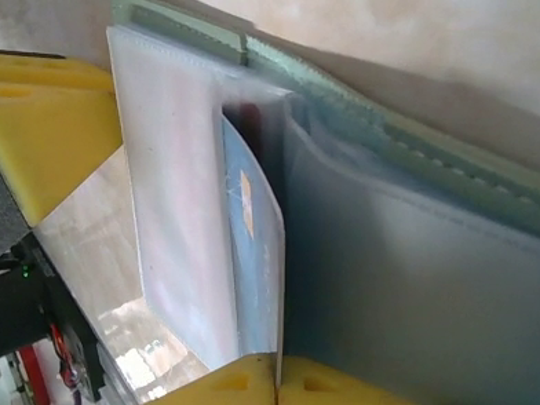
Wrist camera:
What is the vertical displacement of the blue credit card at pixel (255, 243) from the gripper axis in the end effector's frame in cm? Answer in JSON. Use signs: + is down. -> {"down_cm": -1.4}
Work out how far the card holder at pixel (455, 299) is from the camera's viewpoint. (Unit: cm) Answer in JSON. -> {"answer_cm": 7.6}
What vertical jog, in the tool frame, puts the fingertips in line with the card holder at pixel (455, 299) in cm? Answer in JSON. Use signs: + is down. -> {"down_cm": -2.4}
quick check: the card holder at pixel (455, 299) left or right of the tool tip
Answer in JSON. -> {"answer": "right"}
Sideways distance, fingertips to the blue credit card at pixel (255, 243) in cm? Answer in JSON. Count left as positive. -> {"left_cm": 0.5}
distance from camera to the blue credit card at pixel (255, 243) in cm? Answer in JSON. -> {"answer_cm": 10.7}
